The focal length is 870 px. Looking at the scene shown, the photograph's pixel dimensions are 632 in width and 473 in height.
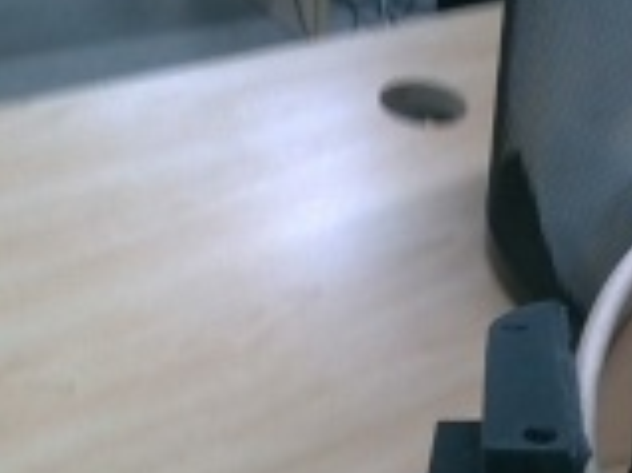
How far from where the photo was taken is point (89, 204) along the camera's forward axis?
403mm

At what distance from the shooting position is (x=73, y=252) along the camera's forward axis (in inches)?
14.89

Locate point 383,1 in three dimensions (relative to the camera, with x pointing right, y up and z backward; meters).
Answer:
(0.157, 0.508, -1.955)

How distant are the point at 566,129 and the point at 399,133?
0.161 meters

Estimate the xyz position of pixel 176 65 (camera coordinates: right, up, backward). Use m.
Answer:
(-0.242, 0.311, -1.737)

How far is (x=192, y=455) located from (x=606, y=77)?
0.188 m

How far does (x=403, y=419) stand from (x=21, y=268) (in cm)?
16.2

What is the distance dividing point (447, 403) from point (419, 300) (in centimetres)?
5.9

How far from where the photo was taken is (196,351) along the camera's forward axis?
0.336m

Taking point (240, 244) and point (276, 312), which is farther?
point (240, 244)

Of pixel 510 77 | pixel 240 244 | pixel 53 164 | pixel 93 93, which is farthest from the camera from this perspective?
pixel 93 93

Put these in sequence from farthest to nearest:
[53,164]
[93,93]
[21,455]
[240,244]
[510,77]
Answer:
[93,93] > [53,164] > [240,244] > [510,77] > [21,455]

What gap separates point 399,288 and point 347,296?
0.023 metres

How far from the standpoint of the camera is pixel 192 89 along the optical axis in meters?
0.486

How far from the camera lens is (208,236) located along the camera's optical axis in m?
0.389

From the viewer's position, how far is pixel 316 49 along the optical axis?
53.2 centimetres

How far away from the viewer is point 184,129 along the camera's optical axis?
454 millimetres

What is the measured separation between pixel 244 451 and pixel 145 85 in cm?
24.6

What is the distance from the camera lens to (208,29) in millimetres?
1857

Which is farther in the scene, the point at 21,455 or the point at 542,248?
the point at 542,248

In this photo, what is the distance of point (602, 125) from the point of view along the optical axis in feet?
0.969

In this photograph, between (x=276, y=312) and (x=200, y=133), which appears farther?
(x=200, y=133)

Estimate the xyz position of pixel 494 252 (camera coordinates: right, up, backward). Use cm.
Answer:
(7.9, -0.7, -37.8)
